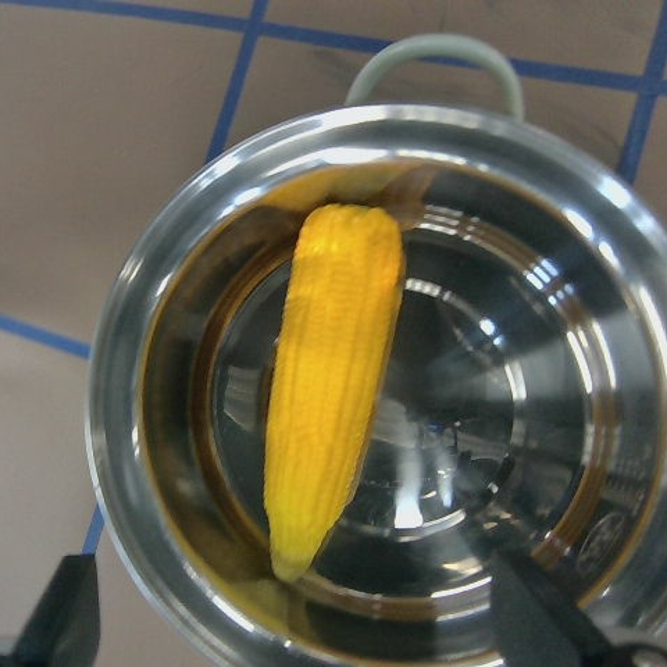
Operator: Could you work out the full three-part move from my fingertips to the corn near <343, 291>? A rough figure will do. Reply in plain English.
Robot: You'd move 1 inch to the right, 3 inches up and 5 inches forward.
